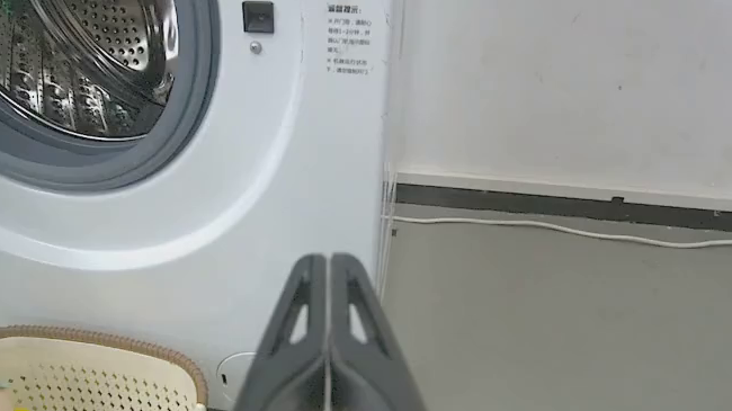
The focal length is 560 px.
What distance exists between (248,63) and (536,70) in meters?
0.61

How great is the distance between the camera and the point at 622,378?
0.74m

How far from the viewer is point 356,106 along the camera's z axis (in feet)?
1.32

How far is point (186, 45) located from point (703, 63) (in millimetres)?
794

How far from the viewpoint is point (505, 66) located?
2.972 feet

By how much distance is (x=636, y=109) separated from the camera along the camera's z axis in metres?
0.92

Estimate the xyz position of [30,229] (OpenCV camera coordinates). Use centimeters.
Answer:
(-34.2, 2.3, 53.0)

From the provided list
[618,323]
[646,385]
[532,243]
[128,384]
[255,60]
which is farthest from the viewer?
[532,243]

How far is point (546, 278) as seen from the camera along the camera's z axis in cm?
90.1

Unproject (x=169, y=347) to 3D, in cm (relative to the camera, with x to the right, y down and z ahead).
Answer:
(-21.4, 15.3, 57.3)

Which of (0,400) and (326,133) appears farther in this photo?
(0,400)

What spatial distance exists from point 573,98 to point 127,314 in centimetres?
74.1

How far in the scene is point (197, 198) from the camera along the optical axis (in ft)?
1.59

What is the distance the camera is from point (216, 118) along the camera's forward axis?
0.44m

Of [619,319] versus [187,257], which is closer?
[187,257]

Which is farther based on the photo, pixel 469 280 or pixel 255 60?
pixel 469 280

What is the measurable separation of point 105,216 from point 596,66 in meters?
0.75

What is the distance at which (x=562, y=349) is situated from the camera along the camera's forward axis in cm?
77.8

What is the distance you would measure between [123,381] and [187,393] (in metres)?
0.09

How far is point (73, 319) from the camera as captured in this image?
56.9 cm

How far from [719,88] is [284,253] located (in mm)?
764

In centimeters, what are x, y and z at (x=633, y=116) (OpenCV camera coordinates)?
(42.3, -14.1, 92.6)

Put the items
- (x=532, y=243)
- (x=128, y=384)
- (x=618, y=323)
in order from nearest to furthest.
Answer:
1. (x=128, y=384)
2. (x=618, y=323)
3. (x=532, y=243)
